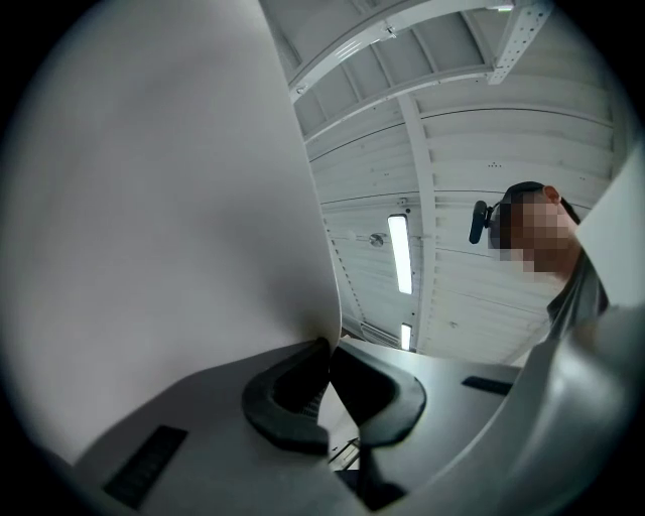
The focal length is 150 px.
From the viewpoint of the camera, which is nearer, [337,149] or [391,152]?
[391,152]

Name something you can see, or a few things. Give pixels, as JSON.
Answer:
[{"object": "white cloth", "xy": [172, 203]}]

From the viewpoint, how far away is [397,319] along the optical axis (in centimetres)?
266.2

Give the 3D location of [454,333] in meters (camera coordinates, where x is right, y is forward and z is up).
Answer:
(2.073, 1.848, -1.167)

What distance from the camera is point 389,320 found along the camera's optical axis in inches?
113.16

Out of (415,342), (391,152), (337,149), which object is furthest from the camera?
(415,342)

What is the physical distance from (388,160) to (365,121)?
463 millimetres

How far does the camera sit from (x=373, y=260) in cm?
229.5

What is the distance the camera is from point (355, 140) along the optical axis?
1383 millimetres

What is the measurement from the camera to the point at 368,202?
1.775 m

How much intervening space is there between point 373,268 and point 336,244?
0.775 m

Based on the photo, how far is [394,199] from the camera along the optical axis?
1522 millimetres

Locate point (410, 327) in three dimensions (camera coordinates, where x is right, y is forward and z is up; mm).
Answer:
(1598, 2449, -1236)

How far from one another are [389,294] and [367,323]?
1.499 metres

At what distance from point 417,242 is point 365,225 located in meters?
0.720

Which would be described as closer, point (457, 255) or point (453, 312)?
point (457, 255)

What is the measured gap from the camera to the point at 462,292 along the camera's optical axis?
148.3 centimetres

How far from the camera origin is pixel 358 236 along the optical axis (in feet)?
7.303
